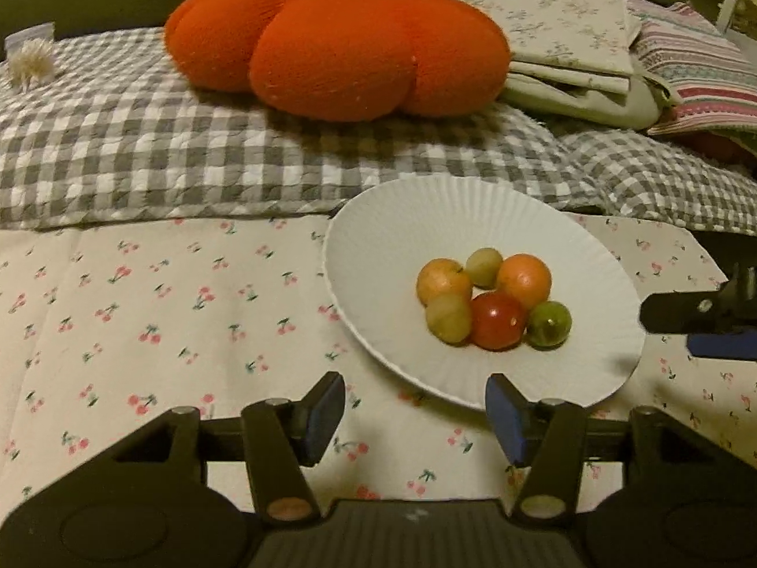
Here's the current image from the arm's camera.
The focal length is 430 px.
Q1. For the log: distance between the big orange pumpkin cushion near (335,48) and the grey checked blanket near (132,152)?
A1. About 7.0 inches.

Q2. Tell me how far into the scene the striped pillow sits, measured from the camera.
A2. About 19.8 inches.

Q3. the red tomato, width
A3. About 1.2 inches.

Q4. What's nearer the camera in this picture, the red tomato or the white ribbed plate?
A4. The red tomato.

